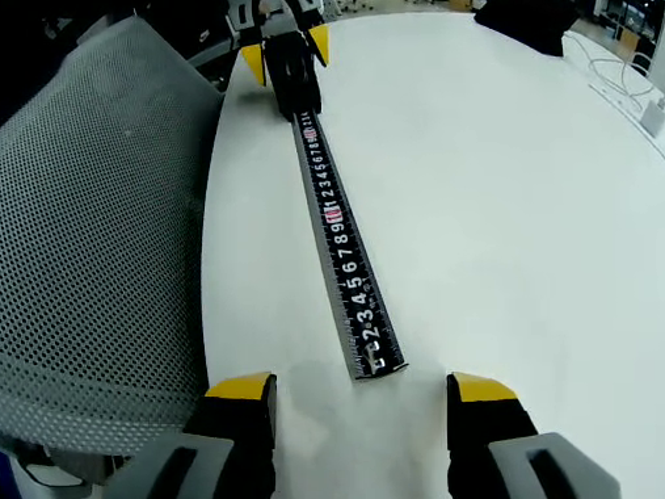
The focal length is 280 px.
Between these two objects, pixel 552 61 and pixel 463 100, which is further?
pixel 552 61

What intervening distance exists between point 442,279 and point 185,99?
34.9 cm

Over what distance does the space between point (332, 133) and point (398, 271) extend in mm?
149

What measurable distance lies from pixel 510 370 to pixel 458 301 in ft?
0.172

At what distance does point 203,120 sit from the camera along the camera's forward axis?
0.999ft

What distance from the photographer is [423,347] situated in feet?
0.453

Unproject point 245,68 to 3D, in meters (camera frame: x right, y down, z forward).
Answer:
(-0.157, -0.312, 0.396)

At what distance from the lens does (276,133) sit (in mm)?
259

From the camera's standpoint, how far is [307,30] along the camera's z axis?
22.2 cm

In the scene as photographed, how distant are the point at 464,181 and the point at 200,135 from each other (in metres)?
0.292

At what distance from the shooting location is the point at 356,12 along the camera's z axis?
286.1cm

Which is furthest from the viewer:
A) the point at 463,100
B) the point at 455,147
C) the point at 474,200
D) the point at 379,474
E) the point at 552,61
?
the point at 552,61

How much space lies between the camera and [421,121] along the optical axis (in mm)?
233

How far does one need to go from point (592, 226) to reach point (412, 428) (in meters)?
0.200

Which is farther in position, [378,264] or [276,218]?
[276,218]

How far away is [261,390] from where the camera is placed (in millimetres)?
95

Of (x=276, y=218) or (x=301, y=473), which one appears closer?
(x=301, y=473)

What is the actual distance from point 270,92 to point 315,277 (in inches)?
10.79

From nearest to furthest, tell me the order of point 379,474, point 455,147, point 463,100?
point 379,474 < point 455,147 < point 463,100

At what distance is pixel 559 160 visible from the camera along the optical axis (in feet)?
0.606

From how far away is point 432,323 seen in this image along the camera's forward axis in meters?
0.143

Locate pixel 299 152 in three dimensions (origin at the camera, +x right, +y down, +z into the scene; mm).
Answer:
(-29, -83, 229)

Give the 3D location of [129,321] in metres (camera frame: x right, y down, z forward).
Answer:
(-0.126, 0.044, 0.135)
